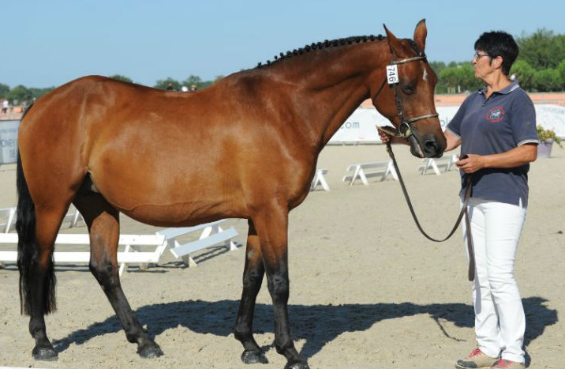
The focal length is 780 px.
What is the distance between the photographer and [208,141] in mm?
5881

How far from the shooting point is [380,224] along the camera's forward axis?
506 inches

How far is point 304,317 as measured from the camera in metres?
7.44

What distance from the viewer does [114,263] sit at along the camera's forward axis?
21.9 ft

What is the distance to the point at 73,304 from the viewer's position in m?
8.20

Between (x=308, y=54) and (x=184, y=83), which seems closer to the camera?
(x=308, y=54)

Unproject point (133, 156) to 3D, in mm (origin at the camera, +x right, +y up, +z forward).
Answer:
(-1147, 219, 6006)

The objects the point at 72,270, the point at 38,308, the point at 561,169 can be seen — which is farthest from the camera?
the point at 561,169

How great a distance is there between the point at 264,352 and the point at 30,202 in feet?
7.80

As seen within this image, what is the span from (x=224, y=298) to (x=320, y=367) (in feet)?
9.13

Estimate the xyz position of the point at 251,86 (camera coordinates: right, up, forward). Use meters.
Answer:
(-0.24, 0.76, 6.01)

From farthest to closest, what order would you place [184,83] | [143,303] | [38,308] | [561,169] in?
[184,83], [561,169], [143,303], [38,308]

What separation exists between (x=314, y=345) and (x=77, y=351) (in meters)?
1.98

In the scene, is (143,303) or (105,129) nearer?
(105,129)

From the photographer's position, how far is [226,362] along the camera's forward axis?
6085 mm

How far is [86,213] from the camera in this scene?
22.1 ft

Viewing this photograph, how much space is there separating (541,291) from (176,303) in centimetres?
382

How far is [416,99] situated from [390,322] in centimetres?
231

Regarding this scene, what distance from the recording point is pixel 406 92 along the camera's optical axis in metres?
5.66

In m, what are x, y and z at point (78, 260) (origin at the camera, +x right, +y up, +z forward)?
(-2.47, -0.92, 9.46)

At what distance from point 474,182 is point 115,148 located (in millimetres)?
2730

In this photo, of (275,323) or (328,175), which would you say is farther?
(328,175)

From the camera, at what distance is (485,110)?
5438 millimetres
